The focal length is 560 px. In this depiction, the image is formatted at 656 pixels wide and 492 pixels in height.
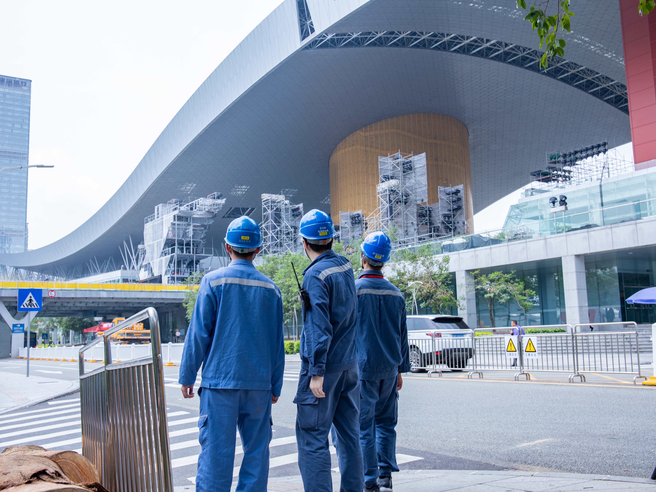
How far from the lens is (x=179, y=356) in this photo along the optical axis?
24.8m

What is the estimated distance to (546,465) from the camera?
17.8 feet

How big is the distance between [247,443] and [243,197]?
2534 inches

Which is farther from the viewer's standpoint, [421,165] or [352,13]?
[421,165]

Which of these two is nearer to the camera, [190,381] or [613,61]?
[190,381]

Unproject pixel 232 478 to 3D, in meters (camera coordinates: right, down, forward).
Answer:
(-0.63, 1.53, 3.68)

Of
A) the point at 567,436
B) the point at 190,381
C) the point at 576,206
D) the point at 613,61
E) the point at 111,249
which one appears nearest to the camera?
the point at 190,381

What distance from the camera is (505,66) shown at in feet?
162

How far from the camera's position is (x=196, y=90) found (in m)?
51.5

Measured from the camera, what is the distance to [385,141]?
58243mm

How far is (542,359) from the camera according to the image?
1469 cm

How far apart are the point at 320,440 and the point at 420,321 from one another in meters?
14.2

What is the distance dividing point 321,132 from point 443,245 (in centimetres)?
2690

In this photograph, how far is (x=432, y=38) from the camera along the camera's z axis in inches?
1797

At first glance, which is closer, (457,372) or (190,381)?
(190,381)

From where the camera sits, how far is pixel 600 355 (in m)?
13.3

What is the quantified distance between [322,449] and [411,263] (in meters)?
30.6

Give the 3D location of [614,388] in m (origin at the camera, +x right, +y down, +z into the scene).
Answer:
(5.47, 2.73, 10.91)

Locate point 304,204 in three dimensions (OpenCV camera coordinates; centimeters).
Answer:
(-321, -564, 7563)

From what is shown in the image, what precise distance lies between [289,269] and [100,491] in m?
36.0

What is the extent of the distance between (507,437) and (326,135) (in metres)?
54.8

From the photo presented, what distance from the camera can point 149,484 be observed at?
9.81 feet

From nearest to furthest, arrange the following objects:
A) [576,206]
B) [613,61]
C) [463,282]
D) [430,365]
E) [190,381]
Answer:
[190,381] < [430,365] < [576,206] < [463,282] < [613,61]
